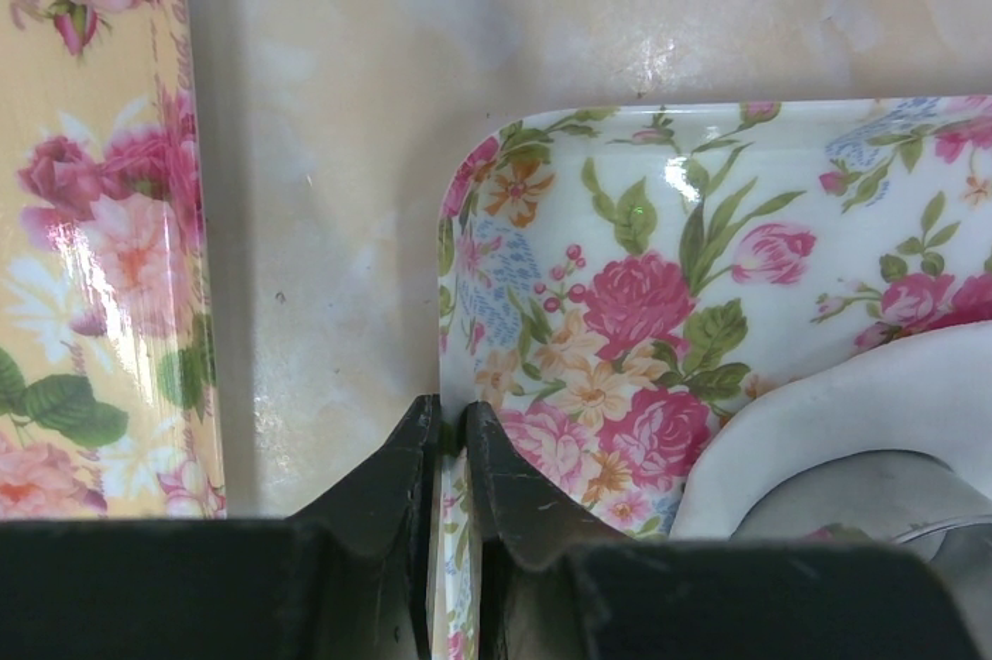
the dumpling wrapper camera depth ... 15.1 cm.
forward distance from the fingertips along the tool axis to the floral tray @ x=696, y=247 ... 2.5 cm.
sideways offset of the dumpling wrapper from fingertips ... 12.1 cm to the right.
